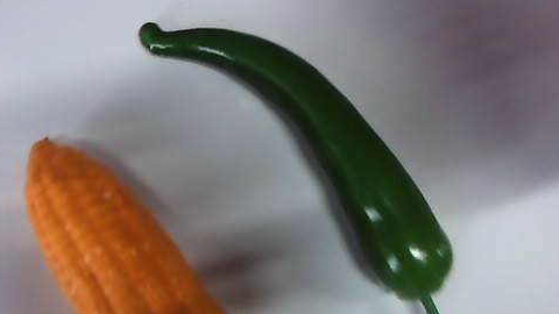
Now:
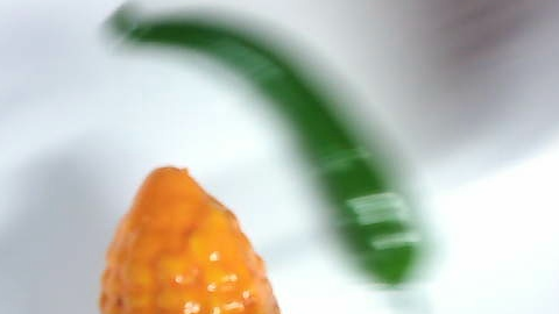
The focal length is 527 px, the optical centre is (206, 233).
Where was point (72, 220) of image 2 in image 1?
hidden
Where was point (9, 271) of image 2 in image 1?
hidden
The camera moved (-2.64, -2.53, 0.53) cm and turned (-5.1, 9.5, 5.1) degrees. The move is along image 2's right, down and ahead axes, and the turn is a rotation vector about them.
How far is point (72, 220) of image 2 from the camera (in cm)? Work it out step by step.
Match in image 1: hidden, so can't triangulate
Estimated depth ≈ 21.5 cm
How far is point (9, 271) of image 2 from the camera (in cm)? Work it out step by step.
Match in image 1: hidden, so can't triangulate
Estimated depth ≈ 21.0 cm
